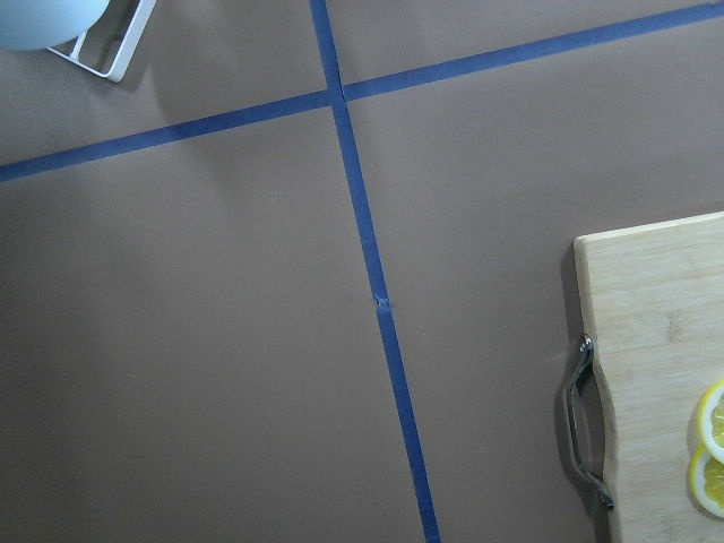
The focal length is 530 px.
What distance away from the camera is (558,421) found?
0.348m

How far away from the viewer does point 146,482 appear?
360 millimetres

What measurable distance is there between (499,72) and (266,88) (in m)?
0.145

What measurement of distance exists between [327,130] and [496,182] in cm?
11.1

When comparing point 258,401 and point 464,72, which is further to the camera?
point 258,401

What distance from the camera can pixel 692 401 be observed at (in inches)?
12.89

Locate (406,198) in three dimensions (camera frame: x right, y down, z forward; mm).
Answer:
(28, -49, 336)

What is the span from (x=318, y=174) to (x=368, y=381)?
139mm

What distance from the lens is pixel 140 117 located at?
13.18 inches

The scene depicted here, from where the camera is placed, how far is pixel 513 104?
32.8 centimetres

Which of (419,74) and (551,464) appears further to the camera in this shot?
(551,464)

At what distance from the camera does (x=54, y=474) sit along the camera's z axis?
0.362m

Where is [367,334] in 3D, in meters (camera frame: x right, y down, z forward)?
(0.003, 0.039, 0.345)

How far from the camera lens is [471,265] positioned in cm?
33.9

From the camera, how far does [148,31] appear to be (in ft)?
1.081

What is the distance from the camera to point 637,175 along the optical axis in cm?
32.9

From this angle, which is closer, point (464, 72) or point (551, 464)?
point (464, 72)

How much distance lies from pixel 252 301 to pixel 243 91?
134mm

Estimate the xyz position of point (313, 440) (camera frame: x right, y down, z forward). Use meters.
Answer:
(-0.033, 0.112, 0.354)

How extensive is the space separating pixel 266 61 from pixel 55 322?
22.1 cm

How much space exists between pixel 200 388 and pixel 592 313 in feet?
0.844
